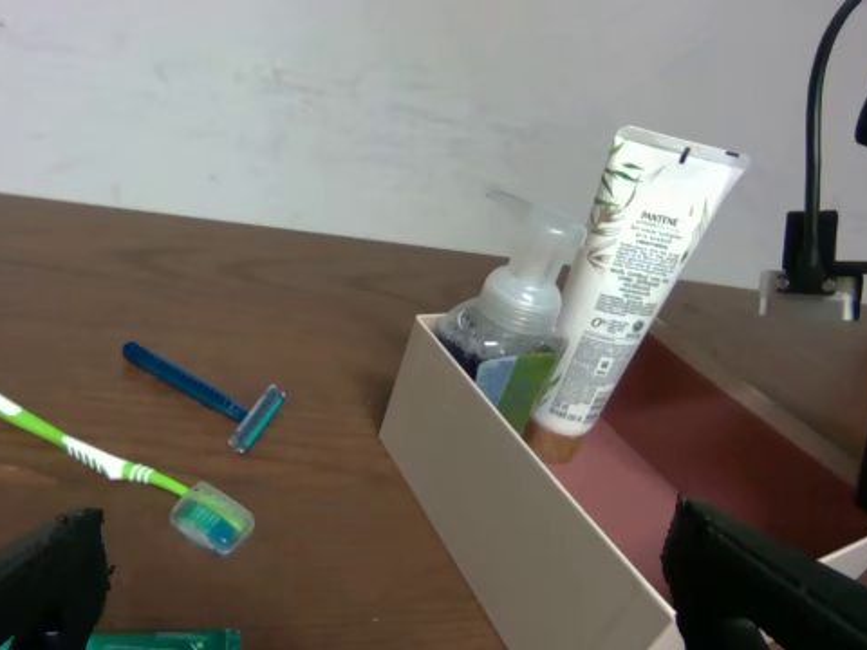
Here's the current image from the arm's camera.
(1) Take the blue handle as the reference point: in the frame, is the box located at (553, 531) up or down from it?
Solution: down
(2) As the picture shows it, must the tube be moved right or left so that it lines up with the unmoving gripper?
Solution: left
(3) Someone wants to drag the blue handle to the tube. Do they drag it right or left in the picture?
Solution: right
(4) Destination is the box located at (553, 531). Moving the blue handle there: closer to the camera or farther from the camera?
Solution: closer
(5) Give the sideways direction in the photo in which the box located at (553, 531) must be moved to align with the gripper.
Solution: left
